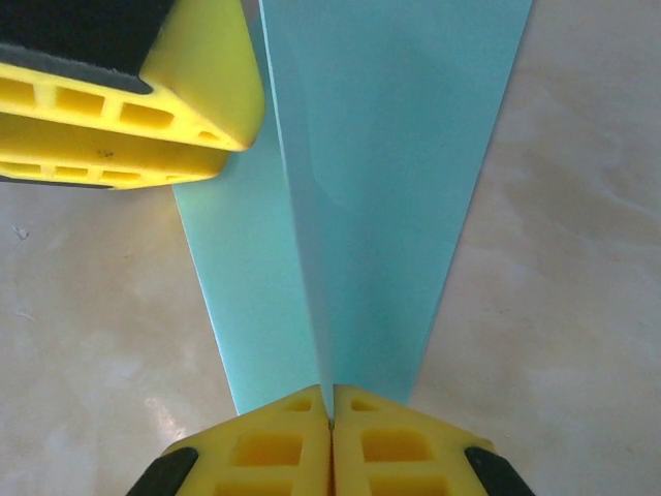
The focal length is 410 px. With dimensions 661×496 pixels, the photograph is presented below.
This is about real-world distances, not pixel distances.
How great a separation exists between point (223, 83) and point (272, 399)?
7.6cm

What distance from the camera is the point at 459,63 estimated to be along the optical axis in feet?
0.40

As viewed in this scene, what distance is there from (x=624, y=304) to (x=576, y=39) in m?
0.08

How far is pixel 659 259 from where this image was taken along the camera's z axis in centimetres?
9.4

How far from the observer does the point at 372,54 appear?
0.424 feet

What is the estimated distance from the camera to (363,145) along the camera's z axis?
0.397 feet

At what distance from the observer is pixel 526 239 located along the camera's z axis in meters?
0.10

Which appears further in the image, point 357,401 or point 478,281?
point 478,281

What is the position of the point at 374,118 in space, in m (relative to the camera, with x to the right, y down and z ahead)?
(0.013, -0.041, 0.123)

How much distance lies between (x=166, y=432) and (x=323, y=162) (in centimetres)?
8.7

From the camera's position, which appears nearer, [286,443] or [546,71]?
[286,443]

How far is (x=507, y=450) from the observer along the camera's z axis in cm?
8.8

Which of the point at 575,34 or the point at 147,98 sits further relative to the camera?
the point at 575,34

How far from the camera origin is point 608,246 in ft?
0.32

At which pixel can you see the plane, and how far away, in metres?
[394,185], 0.115 metres

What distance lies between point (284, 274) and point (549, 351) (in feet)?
0.23

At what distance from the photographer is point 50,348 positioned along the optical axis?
0.12 metres

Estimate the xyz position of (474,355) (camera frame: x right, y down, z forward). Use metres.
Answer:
(0.034, 0.025, 0.096)
